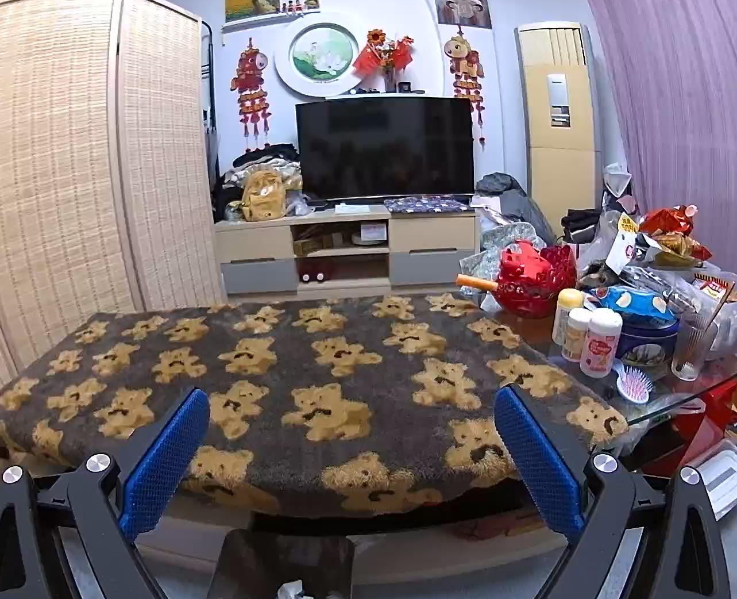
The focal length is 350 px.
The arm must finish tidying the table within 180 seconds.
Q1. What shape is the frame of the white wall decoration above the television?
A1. Round, like a circle

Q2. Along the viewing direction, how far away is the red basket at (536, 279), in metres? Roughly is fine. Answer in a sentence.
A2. I'd say 0.7 metres.

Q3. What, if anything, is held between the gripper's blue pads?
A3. The gripper is not holding anything.

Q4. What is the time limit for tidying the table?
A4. The time limit is 180 seconds.

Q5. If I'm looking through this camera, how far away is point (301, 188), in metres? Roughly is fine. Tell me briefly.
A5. Looks like 2.0 metres.

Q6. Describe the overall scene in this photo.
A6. This is a cluttered living room with a table covered by a dark, patterned fuzzy cloth in the foreground. A television sits on a cabinet against the back wall, with festive red decorations hanging on either side. A woven screen stands on the left, and a pile of household items and a purple curtain are on the right.

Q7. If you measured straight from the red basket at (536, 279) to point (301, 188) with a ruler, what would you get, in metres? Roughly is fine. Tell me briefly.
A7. roughly 1.7 metres

